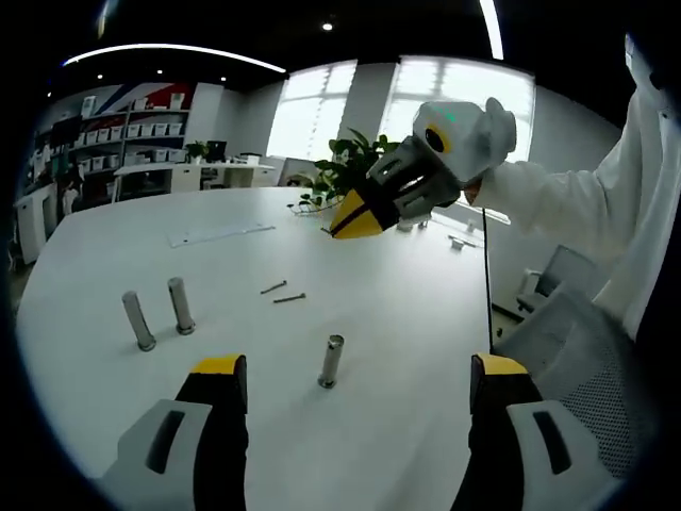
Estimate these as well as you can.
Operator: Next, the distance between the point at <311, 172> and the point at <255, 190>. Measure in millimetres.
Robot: The Euclidean distance from the point at <311, 172> to the point at <255, 190> measures 1141 millimetres.
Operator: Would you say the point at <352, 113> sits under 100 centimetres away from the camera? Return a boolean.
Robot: false
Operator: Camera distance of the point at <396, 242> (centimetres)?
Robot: The estimated depth of the point at <396, 242> from the camera is 72.4 centimetres.
